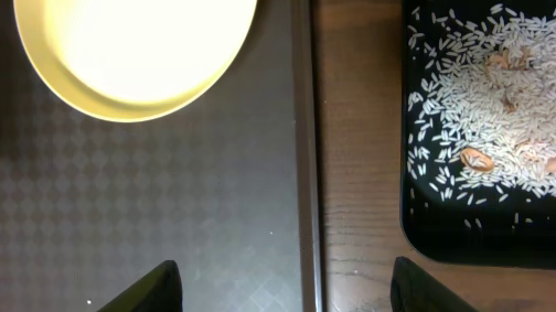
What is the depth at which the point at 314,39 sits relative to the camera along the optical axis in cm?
23.9

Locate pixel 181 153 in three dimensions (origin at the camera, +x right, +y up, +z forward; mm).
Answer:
(-70, 2, 261)

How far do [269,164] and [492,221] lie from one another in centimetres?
14.6

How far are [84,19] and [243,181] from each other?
17.2 centimetres

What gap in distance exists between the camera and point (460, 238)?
22.5 cm

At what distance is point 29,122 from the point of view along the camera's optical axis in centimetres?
28.5

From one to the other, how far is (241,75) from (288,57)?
0.035 metres

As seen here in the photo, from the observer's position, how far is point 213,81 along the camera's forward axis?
0.241 metres

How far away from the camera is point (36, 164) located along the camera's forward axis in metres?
0.286

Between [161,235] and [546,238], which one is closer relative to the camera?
[546,238]

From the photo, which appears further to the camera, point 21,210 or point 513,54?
point 21,210

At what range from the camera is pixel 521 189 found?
216mm

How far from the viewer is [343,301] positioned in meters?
0.245

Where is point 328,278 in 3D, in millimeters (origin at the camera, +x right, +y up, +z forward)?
(35, -85, 246)

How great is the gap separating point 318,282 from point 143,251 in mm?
133

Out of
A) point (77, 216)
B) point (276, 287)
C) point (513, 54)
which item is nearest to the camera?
point (513, 54)

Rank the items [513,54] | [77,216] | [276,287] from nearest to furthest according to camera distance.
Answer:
1. [513,54]
2. [276,287]
3. [77,216]

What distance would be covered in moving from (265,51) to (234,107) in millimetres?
44

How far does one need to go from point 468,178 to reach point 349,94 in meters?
0.092

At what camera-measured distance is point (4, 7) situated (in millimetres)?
285

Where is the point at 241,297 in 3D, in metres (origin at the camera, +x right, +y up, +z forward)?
(-0.027, -0.102, 0.256)

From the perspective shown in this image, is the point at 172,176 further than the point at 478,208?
Yes

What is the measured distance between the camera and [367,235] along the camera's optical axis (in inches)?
9.42
